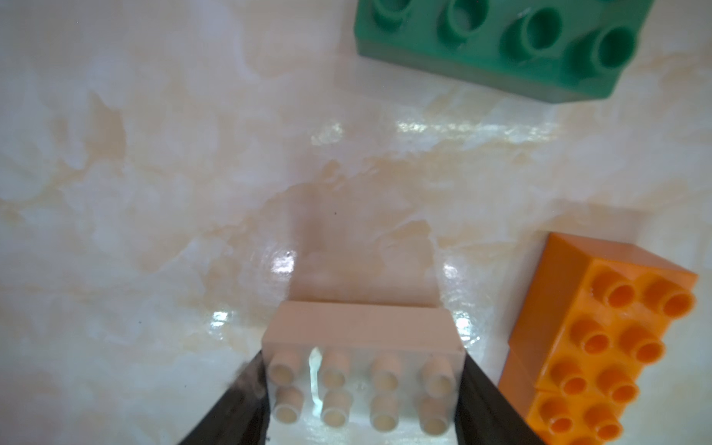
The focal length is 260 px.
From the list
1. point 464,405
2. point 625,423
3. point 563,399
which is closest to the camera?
point 464,405

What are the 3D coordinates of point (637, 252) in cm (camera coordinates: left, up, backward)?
(-9.4, -0.9, -8.6)

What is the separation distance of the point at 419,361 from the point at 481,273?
44mm

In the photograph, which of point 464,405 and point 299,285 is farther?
point 299,285

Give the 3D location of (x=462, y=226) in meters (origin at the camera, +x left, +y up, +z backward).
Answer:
(-0.039, -0.001, -0.095)

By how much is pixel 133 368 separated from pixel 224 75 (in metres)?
0.130

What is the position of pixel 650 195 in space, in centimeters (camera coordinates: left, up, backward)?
(-10.3, 0.9, -8.9)

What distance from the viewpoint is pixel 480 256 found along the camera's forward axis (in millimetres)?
98

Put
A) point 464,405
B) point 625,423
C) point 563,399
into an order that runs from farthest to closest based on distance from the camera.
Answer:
point 625,423 → point 563,399 → point 464,405

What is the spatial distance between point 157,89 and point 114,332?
3.97 inches

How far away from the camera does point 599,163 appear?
8.7 centimetres

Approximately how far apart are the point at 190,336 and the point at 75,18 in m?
0.112

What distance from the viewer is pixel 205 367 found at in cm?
11.9

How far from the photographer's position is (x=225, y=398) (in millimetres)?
63

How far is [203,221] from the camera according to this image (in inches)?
3.86

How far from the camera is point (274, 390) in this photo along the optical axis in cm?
7.8

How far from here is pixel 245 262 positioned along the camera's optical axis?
103mm

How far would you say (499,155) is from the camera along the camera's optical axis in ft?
0.287

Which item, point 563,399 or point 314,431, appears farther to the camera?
point 314,431

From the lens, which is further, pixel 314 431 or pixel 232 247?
pixel 314 431

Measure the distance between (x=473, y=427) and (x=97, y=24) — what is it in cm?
15.4

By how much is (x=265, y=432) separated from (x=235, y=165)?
7.5cm

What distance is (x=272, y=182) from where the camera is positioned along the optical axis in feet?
0.304
